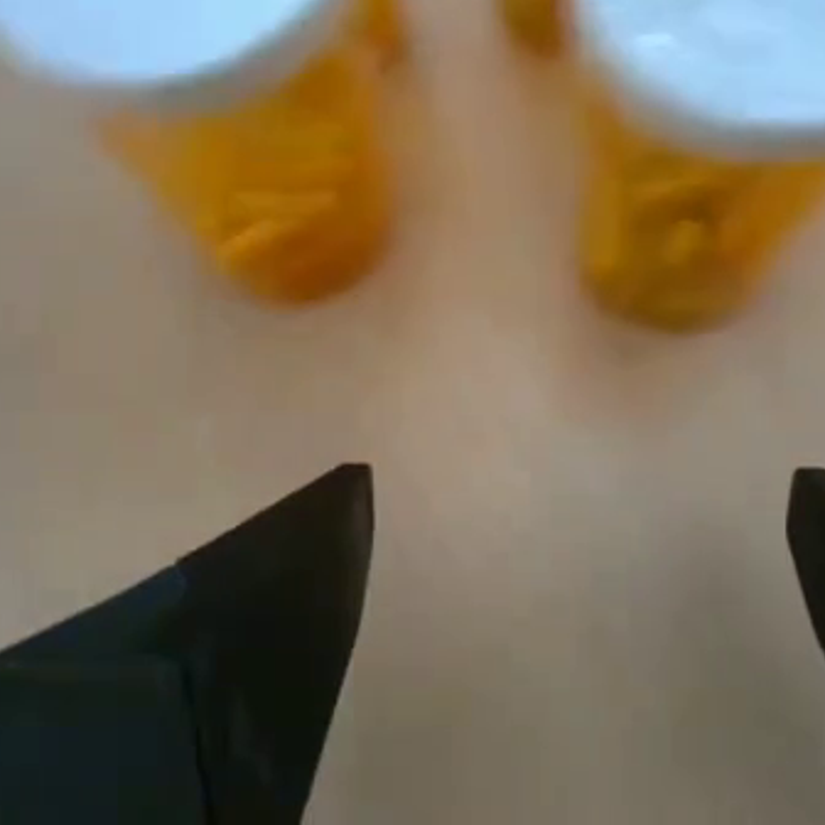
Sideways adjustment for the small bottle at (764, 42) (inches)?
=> About 0.8 in to the right.
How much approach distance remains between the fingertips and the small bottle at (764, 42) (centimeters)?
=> Roughly 0.6 cm ahead of the tips.
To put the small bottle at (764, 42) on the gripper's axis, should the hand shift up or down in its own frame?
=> The gripper should go up.
